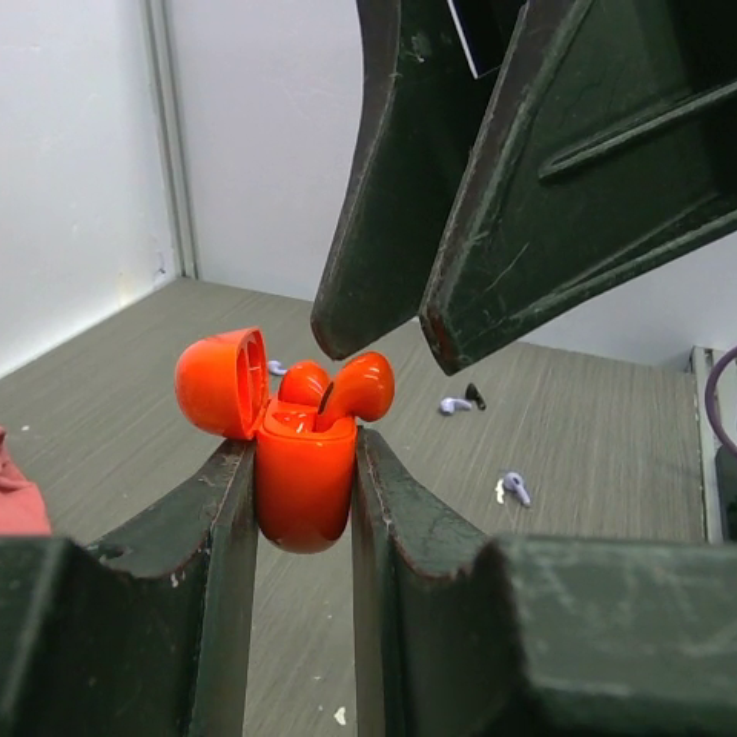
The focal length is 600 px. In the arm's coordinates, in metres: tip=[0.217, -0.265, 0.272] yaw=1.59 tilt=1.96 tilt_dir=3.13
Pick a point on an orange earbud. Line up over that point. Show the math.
Orange earbud: at (361, 392)
Spot straight below the gripper: (299, 439)
Error right in the picture ≈ 0.015 m
Error up in the picture ≈ -0.016 m (measured in the arm's xy plane; from this camera angle, the point appears above the landing spot)
Picture right, in the arm's axes = (cos(yaw), sin(yaw)) = (cos(1.59), sin(1.59)) = (-0.019, 1.000)
Picture up, in the arm's axes = (-sin(yaw), cos(yaw)) = (-1.000, -0.019)
Move = error right × picture right + error up × picture up = 0.015 × (-0.019, 1.000) + (-0.016) × (-1.000, -0.019) = (0.016, 0.015) m
Target = tip + move = (0.217, -0.265) + (0.016, 0.015) = (0.233, -0.250) m
Length of the move = √(0.016² + 0.015²) = 0.022 m
Lined up already (within 0.02 m)? 0.022 ≥ 0.02, so no
